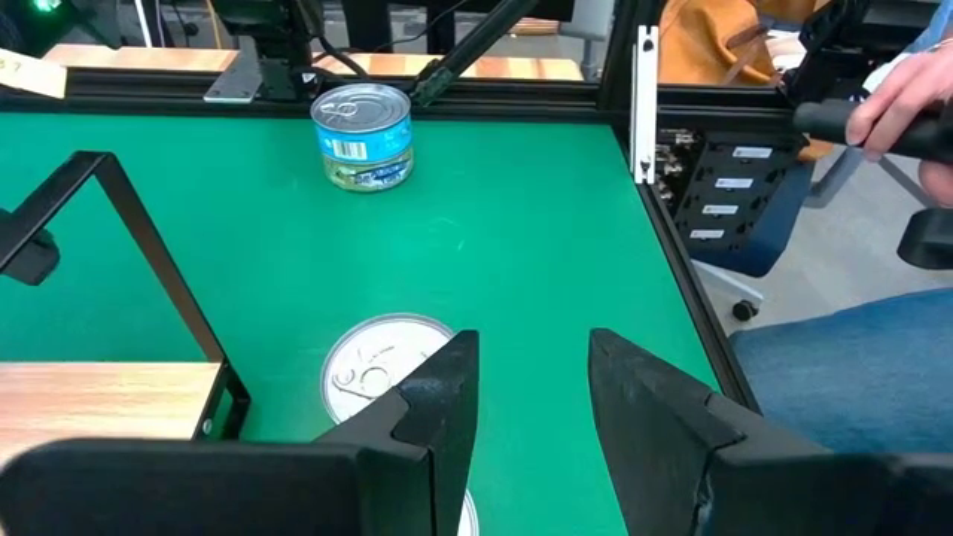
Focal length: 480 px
range to the silver-topped tin at pixel x=381, y=365 from gripper tips (cm)	19.0
